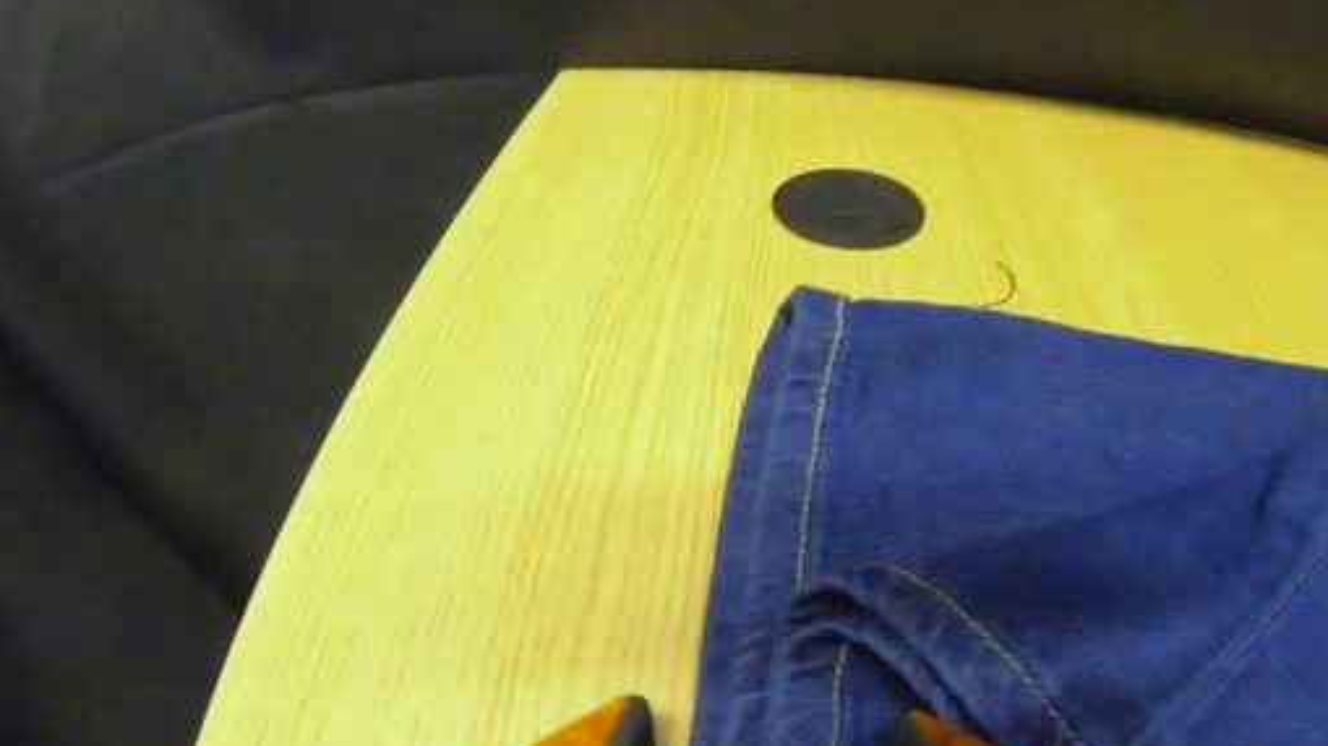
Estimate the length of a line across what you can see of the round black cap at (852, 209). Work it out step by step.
Physical span ≈ 5.4 cm
Edges: (773, 209), (924, 209)
Span in the image = 924 − 773 = 151 px
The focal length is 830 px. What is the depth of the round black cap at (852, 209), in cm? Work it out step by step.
Depth = focal length × physical span / span in the image = 830 × 5.4 / 151 = 29.7 cm
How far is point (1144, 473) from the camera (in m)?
0.19
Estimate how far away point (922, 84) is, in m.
0.38
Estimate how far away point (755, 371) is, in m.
0.22
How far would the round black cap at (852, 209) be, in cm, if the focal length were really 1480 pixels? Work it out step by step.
Depth = focal length × physical span / span in the image = 1480 × 5.4 / 151 = 52.9 cm
